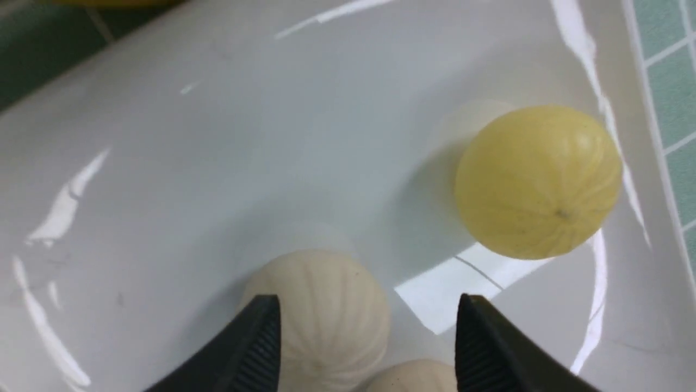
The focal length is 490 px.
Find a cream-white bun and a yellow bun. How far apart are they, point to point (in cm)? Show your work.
Cream-white bun: at (325, 310), depth ≈ 14.7 cm
Yellow bun: at (538, 180), depth ≈ 15.0 cm
Offset in the image plane ≈ 7.6 cm
Depth offset = 15.0 - 14.7 = 0.3 cm
Straight-line distance = √(offset in the image plane² + depth offset²) = √(7.6² + 0.3²) = 7.6 cm
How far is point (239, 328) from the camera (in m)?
0.095
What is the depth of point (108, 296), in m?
0.165
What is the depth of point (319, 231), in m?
0.178
